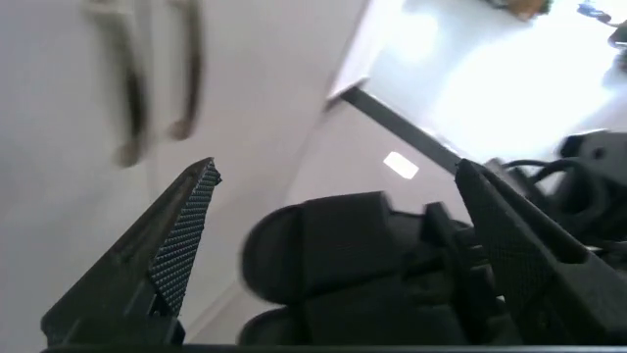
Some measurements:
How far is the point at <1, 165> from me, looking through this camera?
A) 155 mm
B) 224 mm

A

